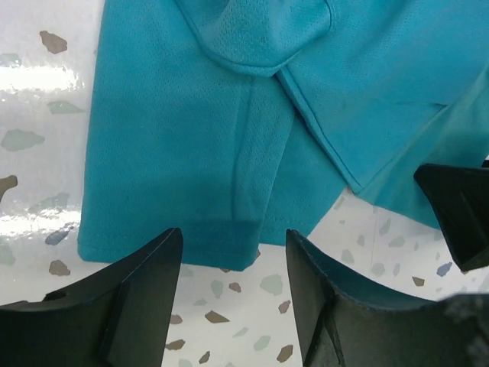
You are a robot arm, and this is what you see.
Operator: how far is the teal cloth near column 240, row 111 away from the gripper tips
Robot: 67 millimeters
